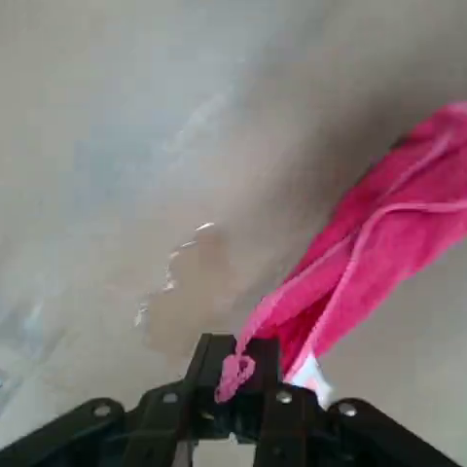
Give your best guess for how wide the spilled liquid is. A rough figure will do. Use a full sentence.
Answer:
The estimated width of the spilled liquid is 0.06 metres.
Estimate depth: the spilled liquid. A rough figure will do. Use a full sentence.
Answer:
In camera coordinates, the spilled liquid has a depth of 0.33 metres.
